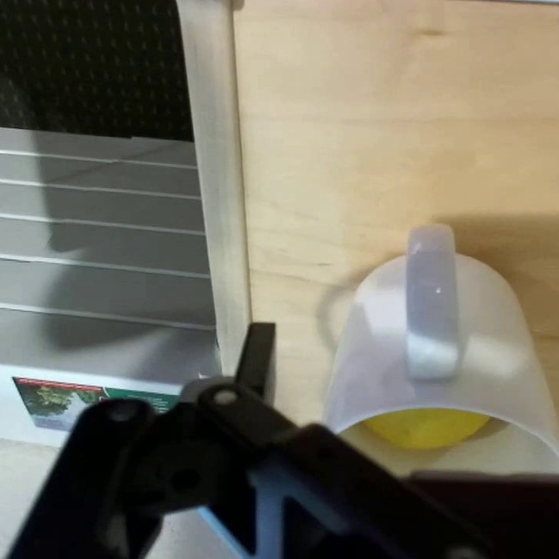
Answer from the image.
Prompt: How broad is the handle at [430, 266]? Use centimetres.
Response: 1.9cm, roughly.

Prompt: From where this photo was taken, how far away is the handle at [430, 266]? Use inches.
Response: 8.6in, roughly.

